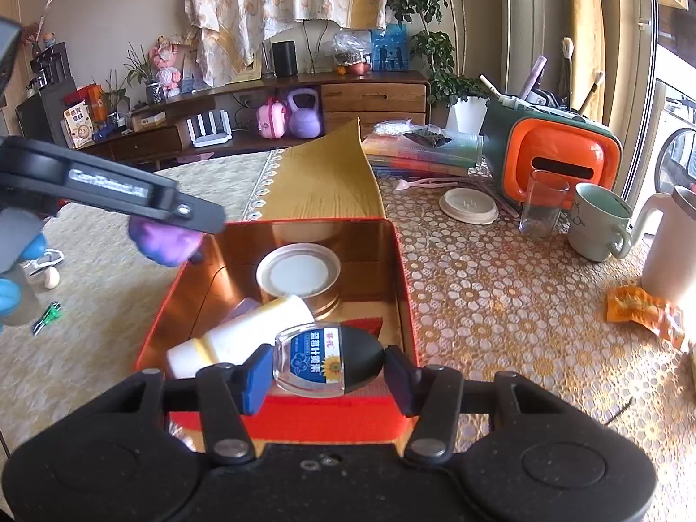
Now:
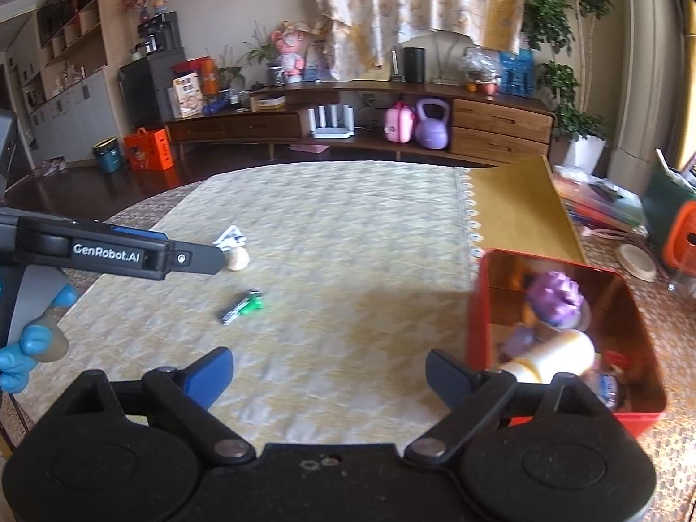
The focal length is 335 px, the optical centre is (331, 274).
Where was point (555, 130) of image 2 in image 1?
[430, 97]
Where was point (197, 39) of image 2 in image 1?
[83, 68]
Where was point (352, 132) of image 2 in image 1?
[229, 135]
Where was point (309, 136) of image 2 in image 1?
[190, 147]
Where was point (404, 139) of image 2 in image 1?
[278, 133]
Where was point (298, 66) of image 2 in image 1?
[175, 79]
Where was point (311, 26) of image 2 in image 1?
[184, 37]
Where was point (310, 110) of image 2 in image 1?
[188, 120]
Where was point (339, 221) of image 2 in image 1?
hidden
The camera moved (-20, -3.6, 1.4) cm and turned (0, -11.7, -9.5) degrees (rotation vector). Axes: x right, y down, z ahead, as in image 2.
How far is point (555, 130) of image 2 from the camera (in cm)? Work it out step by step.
Match in image 1: (430, 97)
Lens distortion: too large to triangulate
Depth by eye: about 121.7 cm
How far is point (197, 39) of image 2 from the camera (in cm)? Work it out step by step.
Match in image 1: (83, 68)
Lens distortion: too large to triangulate
Depth by eye: about 193.3 cm
